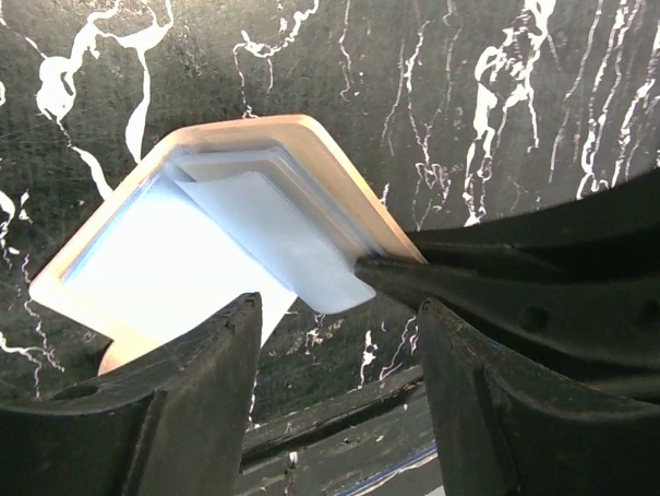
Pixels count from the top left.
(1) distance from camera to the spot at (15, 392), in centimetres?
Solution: 19.2 centimetres
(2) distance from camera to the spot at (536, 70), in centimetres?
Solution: 29.2 centimetres
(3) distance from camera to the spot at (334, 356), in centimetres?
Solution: 28.8 centimetres
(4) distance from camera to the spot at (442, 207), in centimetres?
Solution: 29.1 centimetres
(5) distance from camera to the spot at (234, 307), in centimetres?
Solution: 13.1 centimetres
